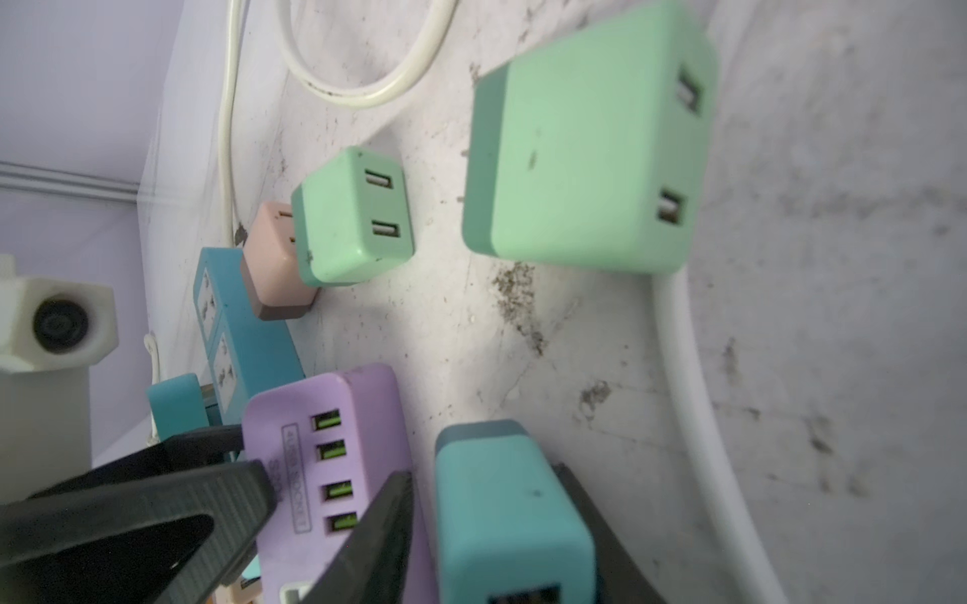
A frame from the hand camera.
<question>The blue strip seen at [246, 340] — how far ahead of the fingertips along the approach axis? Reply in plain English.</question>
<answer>The forward distance from the fingertips along the gripper's pointing direction to the blue strip seen at [246, 340] is 9.7 cm.</answer>
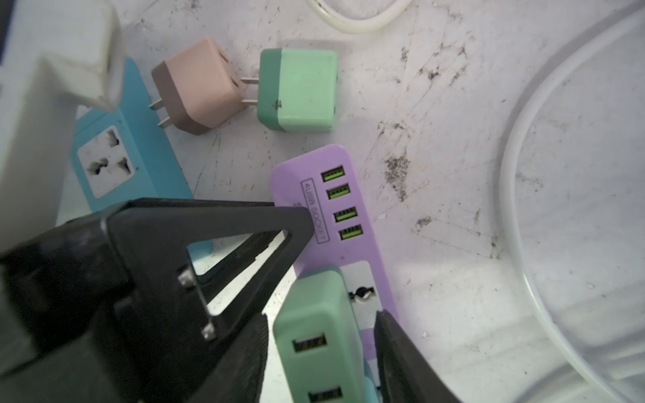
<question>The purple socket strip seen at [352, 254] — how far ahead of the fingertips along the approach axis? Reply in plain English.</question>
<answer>The forward distance from the fingertips along the gripper's pointing direction to the purple socket strip seen at [352, 254] is 3.4 cm.</answer>
